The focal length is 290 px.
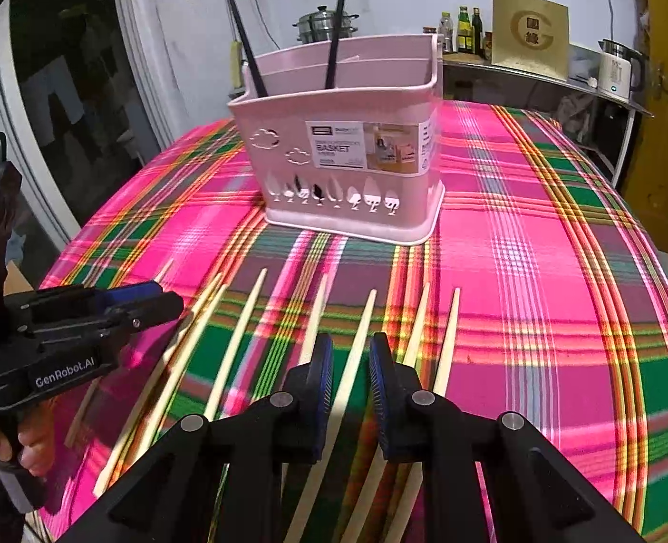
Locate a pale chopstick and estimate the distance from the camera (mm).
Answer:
(354, 363), 147 mm

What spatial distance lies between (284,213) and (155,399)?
0.569 ft

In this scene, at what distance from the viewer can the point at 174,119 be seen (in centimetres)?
96.1

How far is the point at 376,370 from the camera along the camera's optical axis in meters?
0.10

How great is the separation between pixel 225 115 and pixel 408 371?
1.39 metres

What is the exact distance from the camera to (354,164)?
176mm

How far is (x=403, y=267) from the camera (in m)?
0.19

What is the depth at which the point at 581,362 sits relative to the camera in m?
0.11

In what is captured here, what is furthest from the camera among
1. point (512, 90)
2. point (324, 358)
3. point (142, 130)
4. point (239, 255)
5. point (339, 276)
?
point (142, 130)

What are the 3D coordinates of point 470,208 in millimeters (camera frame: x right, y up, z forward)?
(112, 51, 217)

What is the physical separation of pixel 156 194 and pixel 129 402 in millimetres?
315

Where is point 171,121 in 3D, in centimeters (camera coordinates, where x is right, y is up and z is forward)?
(-68.1, 61.8, 96.1)

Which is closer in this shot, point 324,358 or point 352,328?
point 324,358

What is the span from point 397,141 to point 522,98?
140.1cm

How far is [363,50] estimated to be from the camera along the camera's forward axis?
0.620 feet

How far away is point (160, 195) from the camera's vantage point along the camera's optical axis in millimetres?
354

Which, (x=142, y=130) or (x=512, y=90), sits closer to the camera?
(x=512, y=90)

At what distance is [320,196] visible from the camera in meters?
0.21
